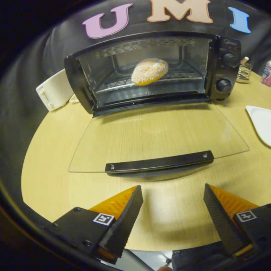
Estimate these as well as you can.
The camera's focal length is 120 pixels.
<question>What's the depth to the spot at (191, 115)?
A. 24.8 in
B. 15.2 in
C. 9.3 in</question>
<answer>C</answer>
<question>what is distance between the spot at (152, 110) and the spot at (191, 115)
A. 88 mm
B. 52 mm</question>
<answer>A</answer>
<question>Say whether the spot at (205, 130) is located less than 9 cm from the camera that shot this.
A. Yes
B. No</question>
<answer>B</answer>
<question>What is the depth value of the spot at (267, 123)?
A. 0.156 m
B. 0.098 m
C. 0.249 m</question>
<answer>A</answer>
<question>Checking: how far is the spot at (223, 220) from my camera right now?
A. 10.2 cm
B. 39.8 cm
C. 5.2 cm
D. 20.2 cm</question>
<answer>C</answer>
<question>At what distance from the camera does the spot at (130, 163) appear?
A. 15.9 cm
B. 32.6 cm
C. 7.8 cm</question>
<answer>A</answer>
